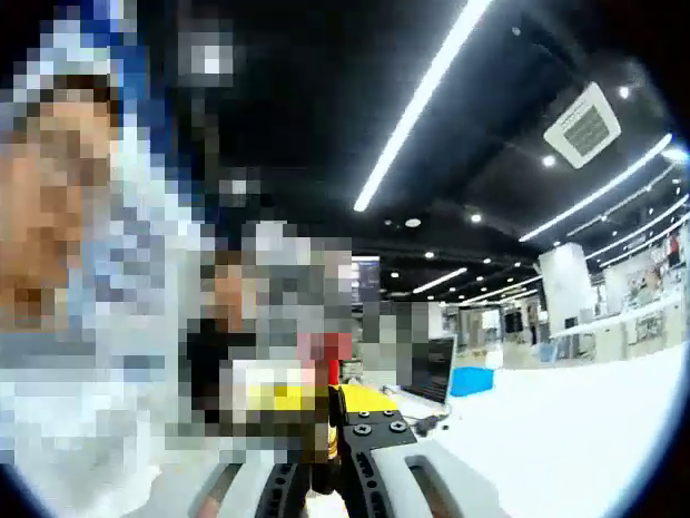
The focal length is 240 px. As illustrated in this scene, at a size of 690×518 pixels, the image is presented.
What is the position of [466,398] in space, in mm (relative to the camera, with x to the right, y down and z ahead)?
(501, 548, 730)

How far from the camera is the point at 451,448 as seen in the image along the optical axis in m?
0.363

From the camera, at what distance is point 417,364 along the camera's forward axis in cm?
82.4

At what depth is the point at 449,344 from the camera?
0.687m

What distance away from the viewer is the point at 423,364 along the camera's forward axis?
2.584ft

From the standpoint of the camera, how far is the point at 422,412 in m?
0.644

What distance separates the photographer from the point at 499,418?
1.486 ft

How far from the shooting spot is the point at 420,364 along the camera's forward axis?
81.3cm

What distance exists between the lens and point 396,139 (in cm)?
202.6

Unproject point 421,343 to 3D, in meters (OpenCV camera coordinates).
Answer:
(0.307, 0.332, 0.857)

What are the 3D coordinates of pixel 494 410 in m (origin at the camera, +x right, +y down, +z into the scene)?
(0.495, 0.475, 0.526)

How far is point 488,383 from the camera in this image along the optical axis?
0.793 metres
